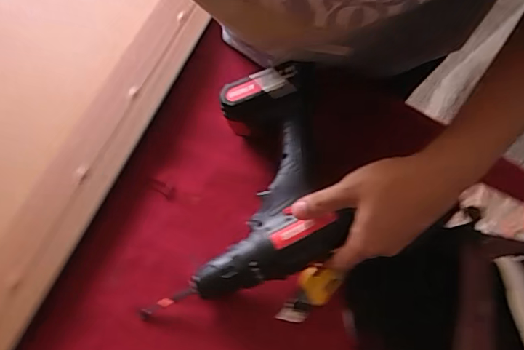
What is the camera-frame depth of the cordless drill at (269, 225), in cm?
46.1
